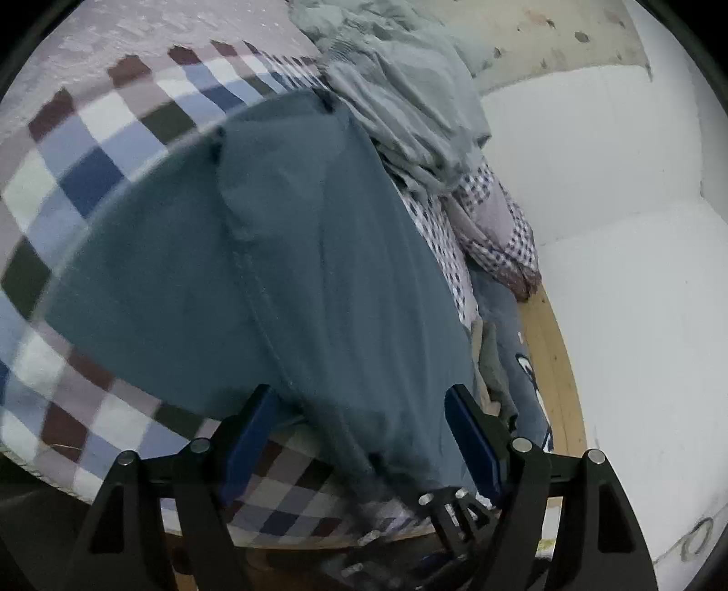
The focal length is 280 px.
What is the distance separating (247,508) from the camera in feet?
0.41

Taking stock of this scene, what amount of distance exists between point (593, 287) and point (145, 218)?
5.824ft

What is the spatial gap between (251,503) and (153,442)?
0.07m

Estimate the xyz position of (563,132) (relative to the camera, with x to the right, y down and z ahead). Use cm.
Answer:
(107.3, -96.1, 92.3)

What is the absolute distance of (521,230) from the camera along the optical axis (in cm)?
107.0

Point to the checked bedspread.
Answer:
[91, 172]

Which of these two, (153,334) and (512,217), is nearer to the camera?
(153,334)

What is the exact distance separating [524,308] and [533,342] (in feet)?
0.70

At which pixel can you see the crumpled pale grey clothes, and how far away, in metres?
(400, 104), 0.368 metres

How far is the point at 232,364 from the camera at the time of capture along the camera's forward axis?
110 millimetres

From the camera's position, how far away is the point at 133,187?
0.07 meters

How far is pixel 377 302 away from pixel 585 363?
1376mm

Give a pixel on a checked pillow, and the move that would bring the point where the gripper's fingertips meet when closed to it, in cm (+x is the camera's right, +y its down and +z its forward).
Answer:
(501, 237), offset (58.4, -35.5, 87.6)

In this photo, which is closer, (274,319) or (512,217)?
(274,319)

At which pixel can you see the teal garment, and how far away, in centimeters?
[282, 272], 12.2 centimeters

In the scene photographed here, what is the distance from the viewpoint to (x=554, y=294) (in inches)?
51.04

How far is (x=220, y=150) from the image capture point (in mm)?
104

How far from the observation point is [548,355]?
1102 mm

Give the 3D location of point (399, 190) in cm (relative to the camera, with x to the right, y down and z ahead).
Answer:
(7.4, -22.4, 46.1)

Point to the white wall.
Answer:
[614,272]

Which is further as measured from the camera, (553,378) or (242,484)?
(553,378)

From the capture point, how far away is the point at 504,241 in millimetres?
1022
